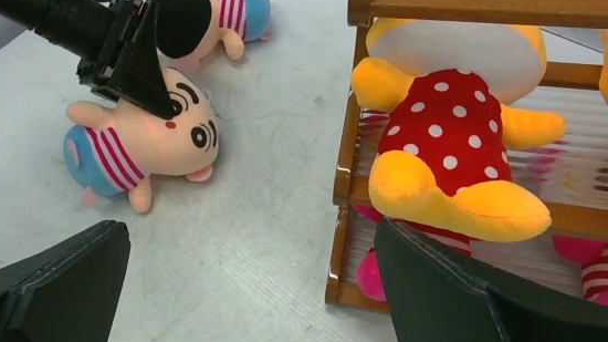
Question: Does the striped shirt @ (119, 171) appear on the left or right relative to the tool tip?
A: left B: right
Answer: A

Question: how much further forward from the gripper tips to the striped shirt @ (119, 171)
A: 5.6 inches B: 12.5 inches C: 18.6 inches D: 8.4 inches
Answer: D

